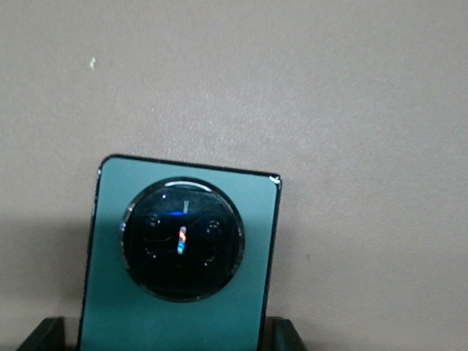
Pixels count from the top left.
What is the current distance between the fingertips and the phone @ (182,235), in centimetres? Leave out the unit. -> 5.8
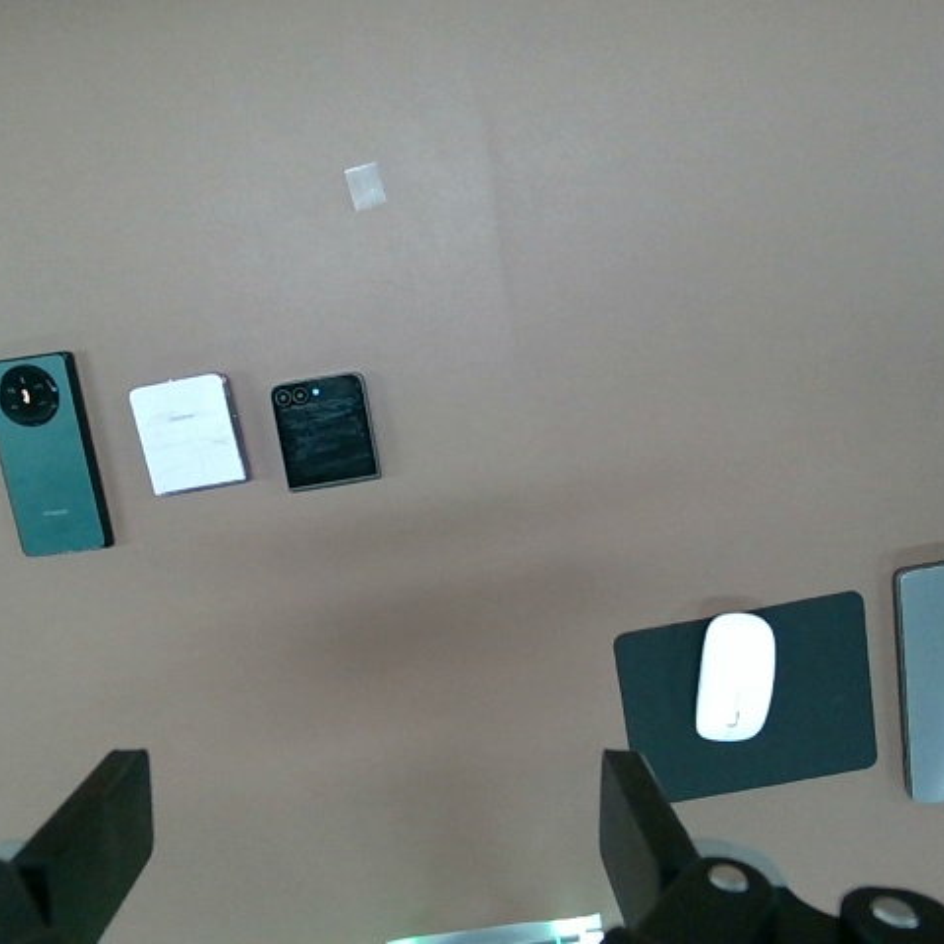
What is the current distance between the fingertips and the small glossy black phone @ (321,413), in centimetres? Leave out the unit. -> 44.6
